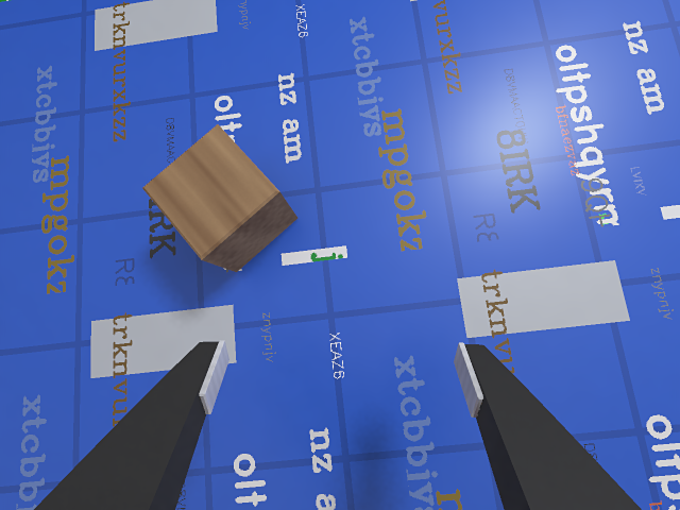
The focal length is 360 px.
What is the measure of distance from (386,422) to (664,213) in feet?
0.46

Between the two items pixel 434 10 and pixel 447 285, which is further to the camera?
pixel 434 10

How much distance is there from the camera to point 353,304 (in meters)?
0.15

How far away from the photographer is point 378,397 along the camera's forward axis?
5.59 inches

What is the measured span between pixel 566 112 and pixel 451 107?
0.05 metres

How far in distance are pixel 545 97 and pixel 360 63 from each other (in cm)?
8.3

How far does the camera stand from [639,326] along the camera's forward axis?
0.458ft

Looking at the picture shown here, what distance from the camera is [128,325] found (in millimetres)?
154

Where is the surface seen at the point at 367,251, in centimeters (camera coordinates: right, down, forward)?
(1.1, -0.2, 15.2)

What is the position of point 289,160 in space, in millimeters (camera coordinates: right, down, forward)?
(-22, -42, 162)

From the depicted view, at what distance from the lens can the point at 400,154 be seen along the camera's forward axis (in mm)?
158

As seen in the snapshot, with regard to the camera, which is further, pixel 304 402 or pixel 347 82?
pixel 347 82

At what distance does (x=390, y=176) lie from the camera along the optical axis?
0.16 meters

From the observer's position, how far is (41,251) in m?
0.16

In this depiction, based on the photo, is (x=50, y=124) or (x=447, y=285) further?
(x=50, y=124)

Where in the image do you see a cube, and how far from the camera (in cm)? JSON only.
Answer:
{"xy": [220, 202], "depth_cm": 12.3}

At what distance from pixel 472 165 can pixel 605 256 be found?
64 millimetres

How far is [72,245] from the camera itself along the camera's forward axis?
0.533 feet
